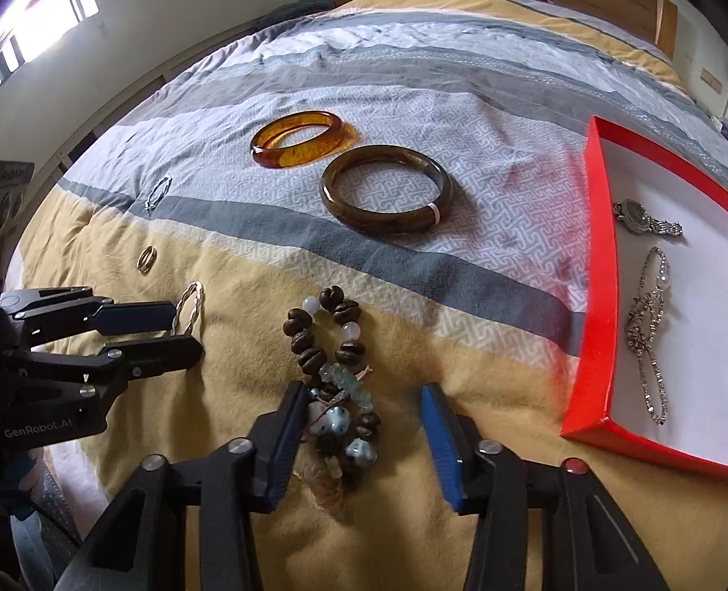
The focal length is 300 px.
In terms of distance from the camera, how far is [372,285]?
5.24 inches

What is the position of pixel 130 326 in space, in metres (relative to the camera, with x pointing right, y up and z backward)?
(-0.134, -0.015, -0.134)

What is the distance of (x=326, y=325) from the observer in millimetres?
124

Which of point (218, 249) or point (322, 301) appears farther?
point (218, 249)

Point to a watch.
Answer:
[644, 220]

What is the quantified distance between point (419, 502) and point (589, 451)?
7.0 centimetres

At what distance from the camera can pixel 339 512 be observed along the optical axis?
0.292 ft

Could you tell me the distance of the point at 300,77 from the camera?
0.321 meters

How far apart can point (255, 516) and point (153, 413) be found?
0.074 m

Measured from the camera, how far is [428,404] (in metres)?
0.100

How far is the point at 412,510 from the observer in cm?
8.7

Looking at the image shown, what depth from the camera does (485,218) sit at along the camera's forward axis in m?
0.147

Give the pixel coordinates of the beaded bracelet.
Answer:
(331, 366)

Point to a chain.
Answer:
(649, 332)

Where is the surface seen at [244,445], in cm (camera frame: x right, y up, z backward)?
(-3.4, -4.2, -7.2)

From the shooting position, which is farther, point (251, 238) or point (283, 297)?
point (251, 238)

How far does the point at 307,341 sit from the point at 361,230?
0.209ft

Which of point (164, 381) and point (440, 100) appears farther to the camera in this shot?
point (440, 100)

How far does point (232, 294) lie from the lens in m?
0.140

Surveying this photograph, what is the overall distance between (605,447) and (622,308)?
0.232ft
